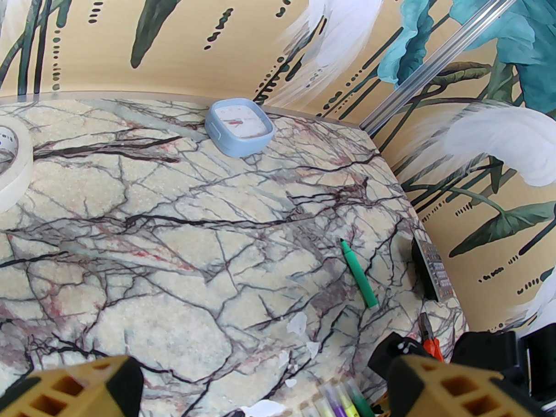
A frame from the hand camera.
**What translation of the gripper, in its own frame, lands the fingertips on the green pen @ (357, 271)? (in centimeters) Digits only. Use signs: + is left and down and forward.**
(-15.7, 18.4, 30.0)

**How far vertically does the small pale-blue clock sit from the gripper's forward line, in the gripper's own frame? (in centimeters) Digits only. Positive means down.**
-1.2

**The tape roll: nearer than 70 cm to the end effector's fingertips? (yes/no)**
Yes.

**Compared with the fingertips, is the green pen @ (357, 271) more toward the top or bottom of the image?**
Top.

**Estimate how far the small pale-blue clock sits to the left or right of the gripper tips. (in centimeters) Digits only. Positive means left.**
1.7

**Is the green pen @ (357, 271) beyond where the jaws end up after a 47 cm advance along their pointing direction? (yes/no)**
No.

